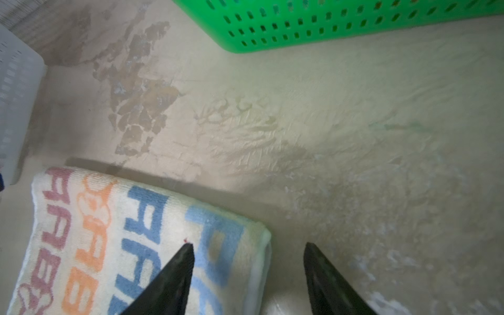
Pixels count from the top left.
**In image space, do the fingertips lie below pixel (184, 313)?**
no

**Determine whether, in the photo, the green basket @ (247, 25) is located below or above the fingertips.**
above

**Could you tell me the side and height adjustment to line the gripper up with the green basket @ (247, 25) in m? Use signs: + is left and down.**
[-0.001, -0.105]

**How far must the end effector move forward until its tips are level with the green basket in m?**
0.068

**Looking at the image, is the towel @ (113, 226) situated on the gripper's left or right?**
left

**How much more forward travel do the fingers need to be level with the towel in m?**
0.048

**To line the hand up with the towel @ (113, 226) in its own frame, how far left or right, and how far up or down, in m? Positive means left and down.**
[0.114, 0.031]

